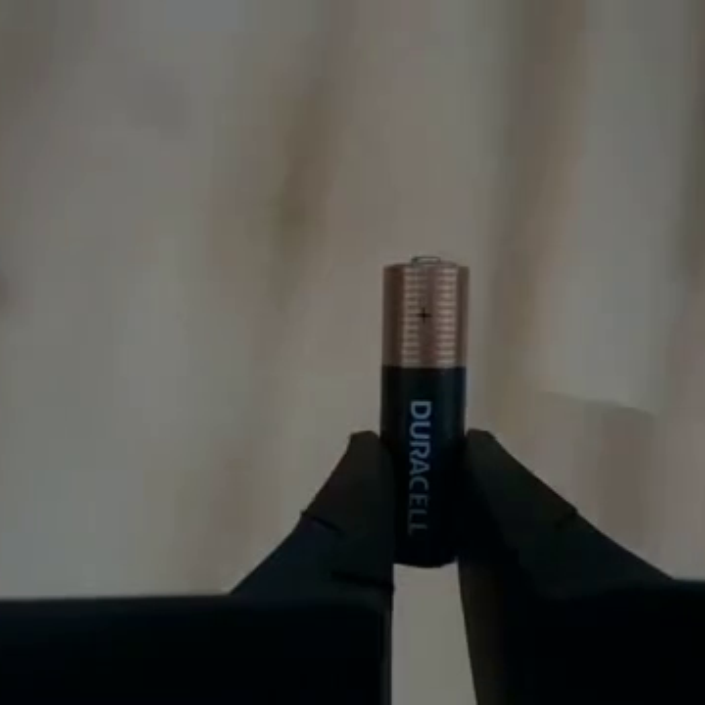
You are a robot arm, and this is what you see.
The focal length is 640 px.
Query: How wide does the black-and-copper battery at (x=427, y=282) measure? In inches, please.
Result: 0.5 in
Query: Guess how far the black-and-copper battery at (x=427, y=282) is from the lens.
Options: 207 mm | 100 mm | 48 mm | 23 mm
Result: 100 mm
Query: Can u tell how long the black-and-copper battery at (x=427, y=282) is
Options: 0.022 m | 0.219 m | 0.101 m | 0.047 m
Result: 0.047 m
